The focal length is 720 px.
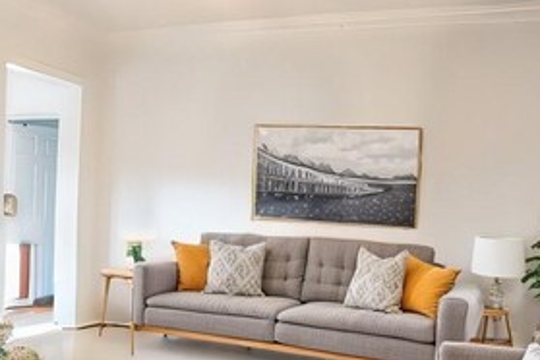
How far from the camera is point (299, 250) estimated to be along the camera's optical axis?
5.62 m

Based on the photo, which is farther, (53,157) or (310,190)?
(53,157)

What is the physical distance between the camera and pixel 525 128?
554 cm

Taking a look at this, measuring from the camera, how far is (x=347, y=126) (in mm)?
5843

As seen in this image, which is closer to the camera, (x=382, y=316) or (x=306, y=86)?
(x=382, y=316)

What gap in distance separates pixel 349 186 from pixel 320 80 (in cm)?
87

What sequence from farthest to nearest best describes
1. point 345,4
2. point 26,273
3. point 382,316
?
1. point 26,273
2. point 345,4
3. point 382,316

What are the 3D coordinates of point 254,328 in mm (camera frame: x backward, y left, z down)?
(-4911, 105, 1015)

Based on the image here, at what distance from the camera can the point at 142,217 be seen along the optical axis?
20.7 feet

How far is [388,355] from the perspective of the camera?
15.1 feet

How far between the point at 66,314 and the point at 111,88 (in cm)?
207

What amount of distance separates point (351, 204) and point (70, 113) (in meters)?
2.50

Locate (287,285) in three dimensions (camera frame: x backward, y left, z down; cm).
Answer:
(-555, -13, 81)

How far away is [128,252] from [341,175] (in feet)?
6.13

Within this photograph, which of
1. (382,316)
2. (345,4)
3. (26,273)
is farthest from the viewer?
(26,273)

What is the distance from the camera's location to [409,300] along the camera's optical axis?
5004 mm

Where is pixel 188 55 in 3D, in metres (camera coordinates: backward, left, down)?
(-6.26, 0.71, -1.05)

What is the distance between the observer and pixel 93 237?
633 centimetres

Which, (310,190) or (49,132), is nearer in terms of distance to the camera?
(310,190)

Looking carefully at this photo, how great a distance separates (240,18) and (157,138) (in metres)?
1.21

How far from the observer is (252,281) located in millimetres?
5403

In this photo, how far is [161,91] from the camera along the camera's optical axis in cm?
632

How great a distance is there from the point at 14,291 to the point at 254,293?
3153 millimetres
